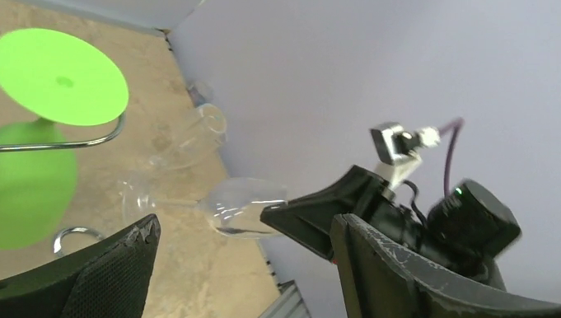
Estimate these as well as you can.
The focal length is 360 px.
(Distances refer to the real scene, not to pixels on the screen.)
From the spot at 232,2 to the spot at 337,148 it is 0.446m.
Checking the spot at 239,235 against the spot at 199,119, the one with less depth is the spot at 239,235.
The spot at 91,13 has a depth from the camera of 0.733m.
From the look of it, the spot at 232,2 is 0.869m from the camera.
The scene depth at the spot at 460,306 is 0.058m.
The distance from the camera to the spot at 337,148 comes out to 0.781m.
